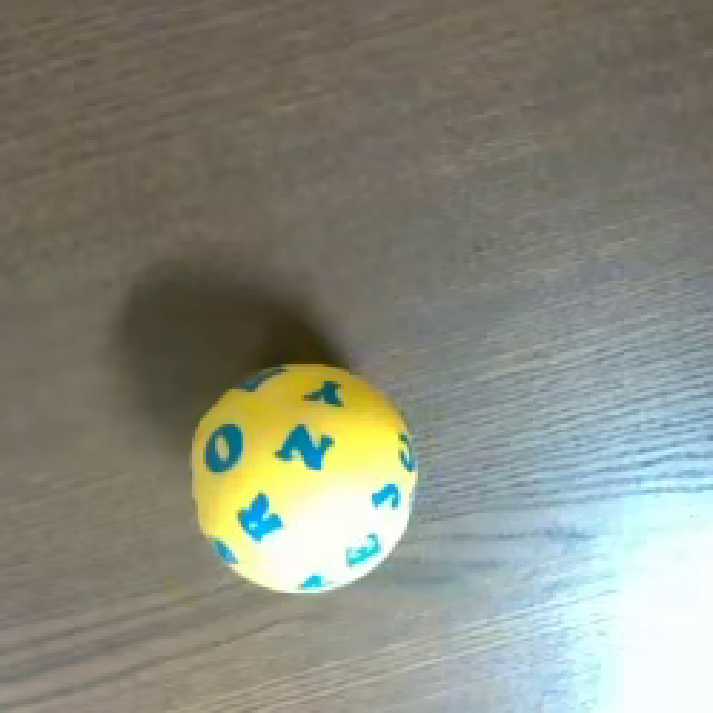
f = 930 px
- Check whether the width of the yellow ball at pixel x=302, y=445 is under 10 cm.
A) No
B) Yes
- B
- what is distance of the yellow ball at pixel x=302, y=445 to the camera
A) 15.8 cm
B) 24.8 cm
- B
